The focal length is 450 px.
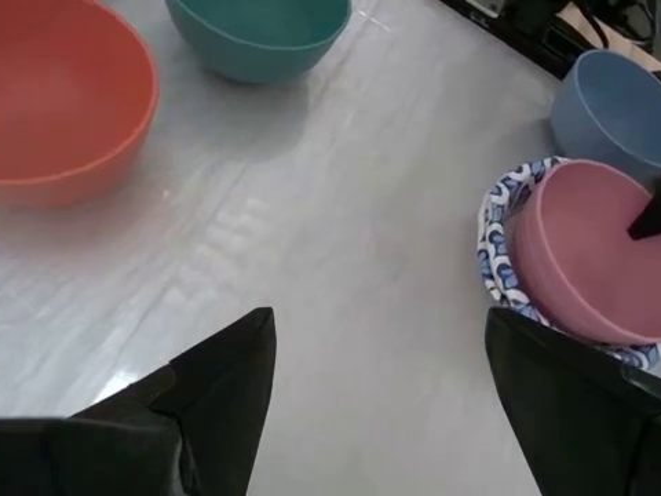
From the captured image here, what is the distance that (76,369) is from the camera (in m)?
0.27

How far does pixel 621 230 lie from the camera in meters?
0.38

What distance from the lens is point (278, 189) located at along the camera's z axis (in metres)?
0.37

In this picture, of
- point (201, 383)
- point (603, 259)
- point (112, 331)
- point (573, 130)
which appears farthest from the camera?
point (573, 130)

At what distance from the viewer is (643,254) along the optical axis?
0.36 metres

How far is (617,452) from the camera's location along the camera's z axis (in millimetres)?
62

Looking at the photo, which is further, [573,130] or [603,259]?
[573,130]

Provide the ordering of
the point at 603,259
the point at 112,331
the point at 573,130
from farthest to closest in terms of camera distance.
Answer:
1. the point at 573,130
2. the point at 603,259
3. the point at 112,331

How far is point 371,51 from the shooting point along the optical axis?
0.48m

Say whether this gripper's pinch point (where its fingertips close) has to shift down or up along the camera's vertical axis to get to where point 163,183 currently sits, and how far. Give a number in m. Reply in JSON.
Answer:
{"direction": "up", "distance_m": 0.068}

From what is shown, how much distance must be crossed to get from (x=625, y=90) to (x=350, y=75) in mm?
351

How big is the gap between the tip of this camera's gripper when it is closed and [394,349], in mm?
241

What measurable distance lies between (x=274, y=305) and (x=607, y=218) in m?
0.29

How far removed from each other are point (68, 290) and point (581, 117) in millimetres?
482

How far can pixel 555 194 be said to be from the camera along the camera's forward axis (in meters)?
0.38

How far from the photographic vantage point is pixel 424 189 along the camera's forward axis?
0.42 m

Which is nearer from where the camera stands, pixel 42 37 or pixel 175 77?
pixel 42 37

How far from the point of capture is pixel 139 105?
11.85 inches

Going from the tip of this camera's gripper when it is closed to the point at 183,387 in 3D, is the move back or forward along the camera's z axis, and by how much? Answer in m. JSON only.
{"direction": "back", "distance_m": 0.042}

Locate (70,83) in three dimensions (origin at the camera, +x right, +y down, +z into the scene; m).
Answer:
(-0.189, -0.120, 0.327)

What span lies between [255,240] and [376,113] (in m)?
0.19

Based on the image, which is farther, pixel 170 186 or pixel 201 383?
pixel 170 186

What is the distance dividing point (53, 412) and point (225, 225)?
0.16 metres

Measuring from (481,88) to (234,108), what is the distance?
11.69 inches

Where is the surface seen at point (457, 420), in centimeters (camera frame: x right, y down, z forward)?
(9.6, 13.0, 33.1)

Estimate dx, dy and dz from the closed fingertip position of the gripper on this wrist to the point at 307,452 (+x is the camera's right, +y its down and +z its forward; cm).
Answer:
(-2.7, 11.3, 17.9)

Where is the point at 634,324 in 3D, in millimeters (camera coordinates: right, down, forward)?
(237, 60, 340)
